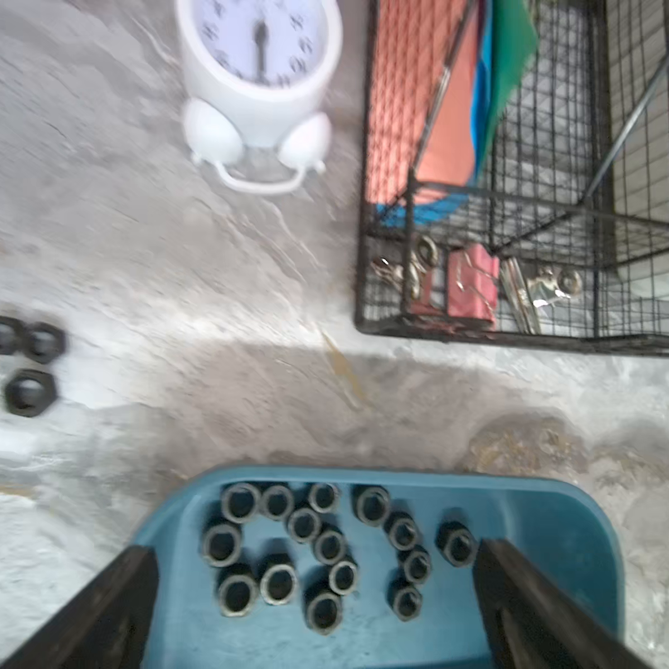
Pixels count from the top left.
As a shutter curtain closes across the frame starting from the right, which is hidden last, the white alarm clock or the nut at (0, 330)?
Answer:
the nut
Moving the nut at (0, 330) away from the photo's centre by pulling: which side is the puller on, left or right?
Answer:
left
